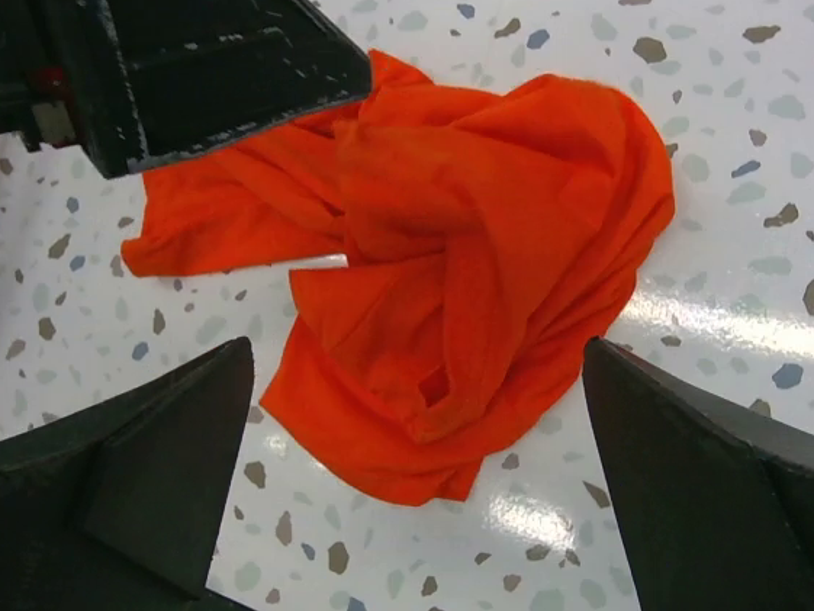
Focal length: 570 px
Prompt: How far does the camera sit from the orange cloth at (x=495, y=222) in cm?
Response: 30.0 centimetres

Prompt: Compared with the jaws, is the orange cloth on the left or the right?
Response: Right

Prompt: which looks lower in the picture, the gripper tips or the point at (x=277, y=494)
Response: The point at (x=277, y=494)

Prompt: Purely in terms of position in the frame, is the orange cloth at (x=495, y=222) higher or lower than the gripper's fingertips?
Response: Higher

